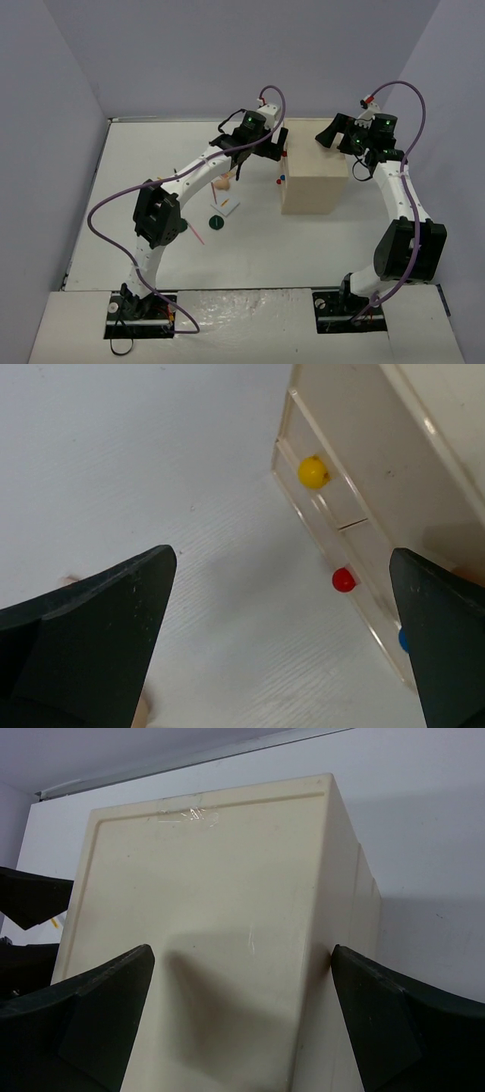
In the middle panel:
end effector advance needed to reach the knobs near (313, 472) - 58 mm
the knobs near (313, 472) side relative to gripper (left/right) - Right
